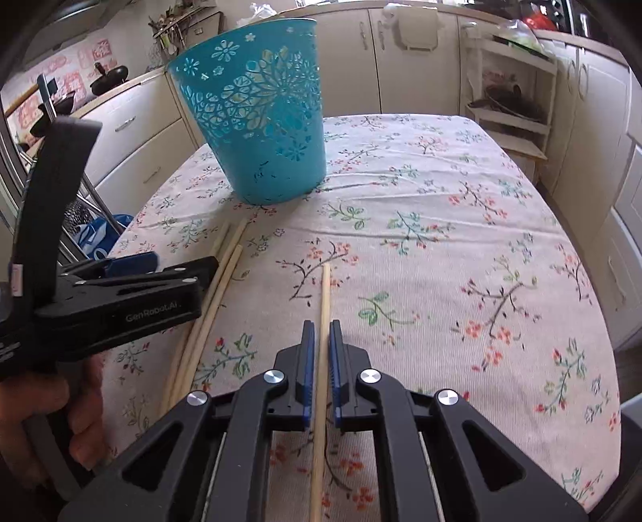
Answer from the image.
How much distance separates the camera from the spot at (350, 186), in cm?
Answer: Estimated at 22.1 cm.
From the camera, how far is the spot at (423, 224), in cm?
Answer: 17.4 cm, roughly.
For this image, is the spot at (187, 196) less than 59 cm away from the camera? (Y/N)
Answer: Y.
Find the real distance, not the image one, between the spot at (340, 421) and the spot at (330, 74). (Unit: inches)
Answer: Just about 47.9 in.
